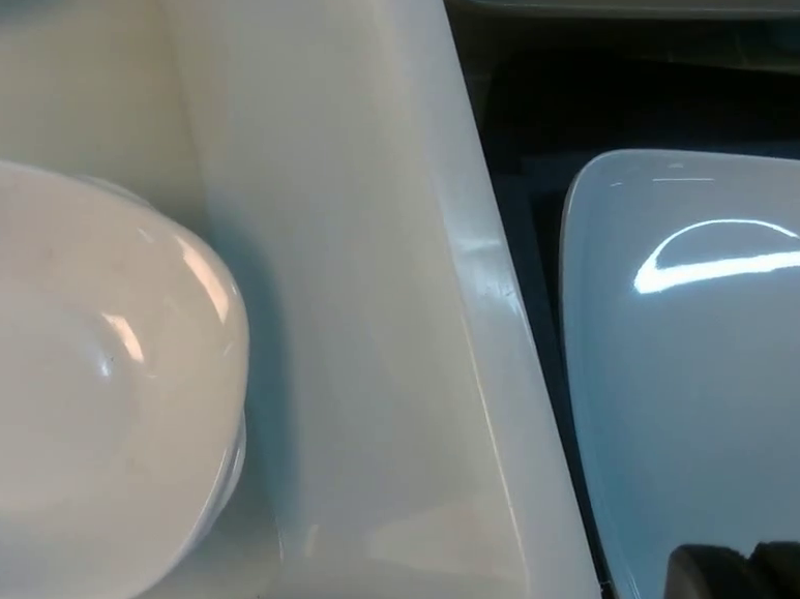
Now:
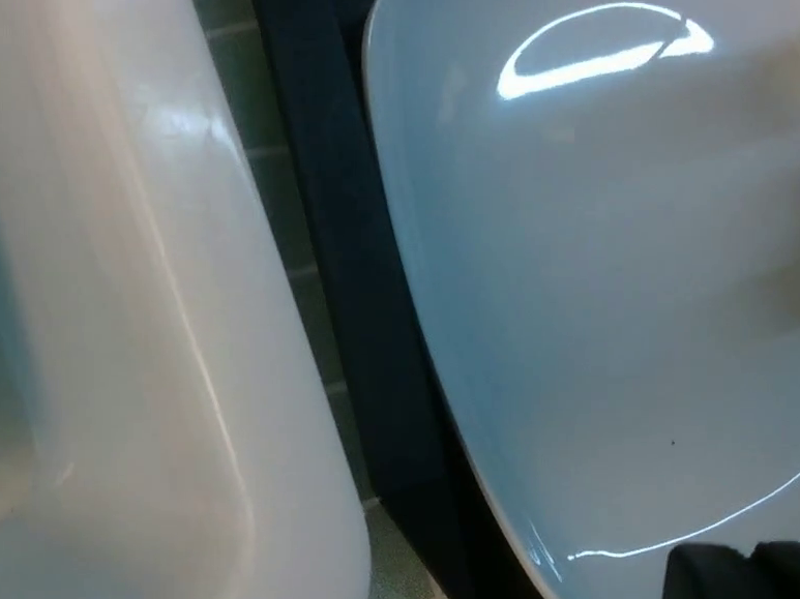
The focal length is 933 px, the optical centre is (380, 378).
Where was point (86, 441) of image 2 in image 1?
[351, 537]
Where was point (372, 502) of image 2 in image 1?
out of view
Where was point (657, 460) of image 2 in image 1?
out of view
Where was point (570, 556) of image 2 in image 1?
out of view
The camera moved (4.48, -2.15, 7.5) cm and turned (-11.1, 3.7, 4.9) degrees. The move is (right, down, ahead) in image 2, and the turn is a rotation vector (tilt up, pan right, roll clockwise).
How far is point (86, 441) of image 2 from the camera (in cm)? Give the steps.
Match in image 1: (351, 537)
Lens distortion: small
Corrected for the turn = (351, 537) rotated by (11.1, -3.7, -4.9) degrees = (297, 360)
Shift in x = 297 - 86 = 211 px
Pixels from centre = 297 - 380 = -83 px
Depth = (focal length * move right - pixels from centre * move ahead) / shift = (933 * 4.48 - (-83) * 7.5) / 211 = (4179.84 - (-622.5)) / 211 = 4802.34 / 211 = 22.8 cm
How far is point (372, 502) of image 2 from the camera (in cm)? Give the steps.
Match in image 1: out of view, so can't triangulate
Depth ~ 31.5 cm
